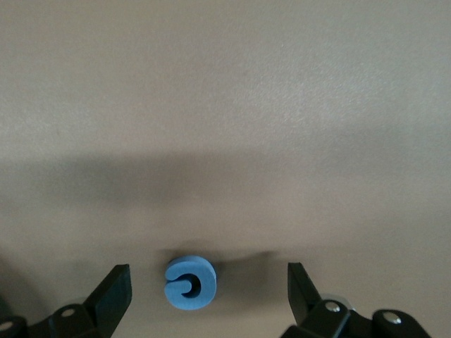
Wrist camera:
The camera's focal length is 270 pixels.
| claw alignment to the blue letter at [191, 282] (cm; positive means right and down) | [-1.1, 0.9] |
